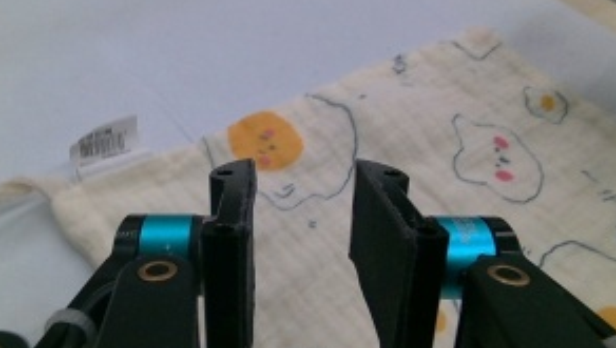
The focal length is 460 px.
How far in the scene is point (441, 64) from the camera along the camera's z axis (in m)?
0.29

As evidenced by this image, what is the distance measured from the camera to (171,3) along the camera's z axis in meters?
0.26

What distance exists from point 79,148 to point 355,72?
0.507ft

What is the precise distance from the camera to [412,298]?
0.255ft

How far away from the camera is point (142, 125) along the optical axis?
20.4cm

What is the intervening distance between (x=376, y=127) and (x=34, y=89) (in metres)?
0.17

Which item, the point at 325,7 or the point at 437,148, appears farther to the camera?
the point at 325,7

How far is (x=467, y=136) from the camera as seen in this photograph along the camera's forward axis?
10.06 inches

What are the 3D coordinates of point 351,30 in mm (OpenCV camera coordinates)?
(26, -89, 289)

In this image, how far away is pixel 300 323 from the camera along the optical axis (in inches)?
6.64

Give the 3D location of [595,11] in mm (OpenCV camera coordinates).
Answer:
(227, -129, 389)

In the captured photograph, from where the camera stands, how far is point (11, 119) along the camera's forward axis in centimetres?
18.8

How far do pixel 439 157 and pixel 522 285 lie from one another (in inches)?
6.87

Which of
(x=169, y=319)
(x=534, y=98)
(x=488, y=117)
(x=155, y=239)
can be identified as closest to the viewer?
(x=169, y=319)

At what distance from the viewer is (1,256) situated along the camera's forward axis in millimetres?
153

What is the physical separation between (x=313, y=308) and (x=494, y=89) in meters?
0.19

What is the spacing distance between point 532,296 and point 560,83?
0.28m

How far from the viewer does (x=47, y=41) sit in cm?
22.0

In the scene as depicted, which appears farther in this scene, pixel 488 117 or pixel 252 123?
pixel 488 117

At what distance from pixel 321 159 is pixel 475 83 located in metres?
0.12

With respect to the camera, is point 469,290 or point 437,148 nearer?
point 469,290

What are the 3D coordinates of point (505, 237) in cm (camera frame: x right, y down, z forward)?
(3.4, 1.1, 8.3)

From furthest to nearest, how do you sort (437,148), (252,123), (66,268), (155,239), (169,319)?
(437,148)
(252,123)
(66,268)
(155,239)
(169,319)
